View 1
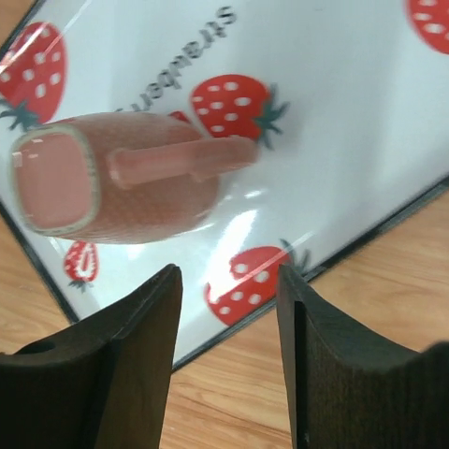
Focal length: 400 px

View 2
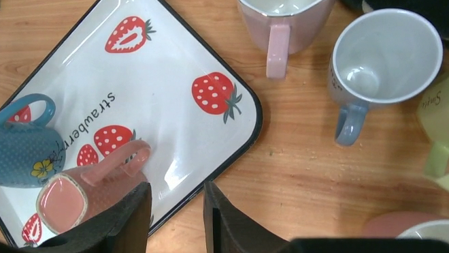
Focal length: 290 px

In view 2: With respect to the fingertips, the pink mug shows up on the left side of the frame.
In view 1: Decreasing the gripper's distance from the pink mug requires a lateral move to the left.
